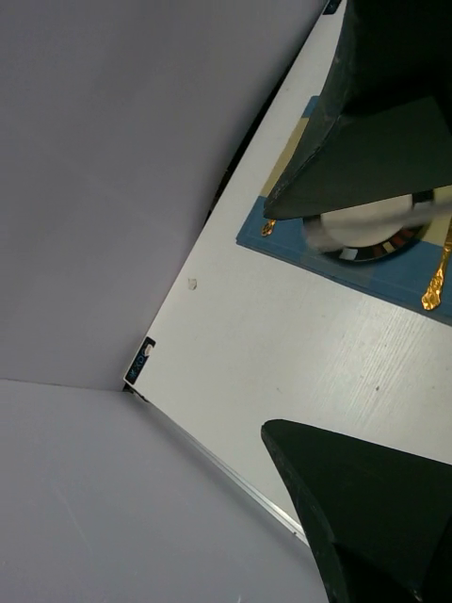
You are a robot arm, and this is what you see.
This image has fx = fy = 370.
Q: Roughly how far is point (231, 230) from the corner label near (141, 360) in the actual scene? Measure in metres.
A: 0.355 m
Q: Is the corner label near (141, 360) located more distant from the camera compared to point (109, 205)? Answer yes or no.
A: yes
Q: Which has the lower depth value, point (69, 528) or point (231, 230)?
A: point (69, 528)
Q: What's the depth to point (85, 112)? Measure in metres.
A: 0.592 m
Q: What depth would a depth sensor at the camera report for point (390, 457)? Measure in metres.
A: 0.118 m
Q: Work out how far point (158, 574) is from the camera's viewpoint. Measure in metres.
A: 0.402 m
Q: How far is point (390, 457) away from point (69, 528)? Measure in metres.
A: 0.413 m
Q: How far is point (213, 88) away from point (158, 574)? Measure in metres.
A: 0.831 m
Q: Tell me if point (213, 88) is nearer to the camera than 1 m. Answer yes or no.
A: yes
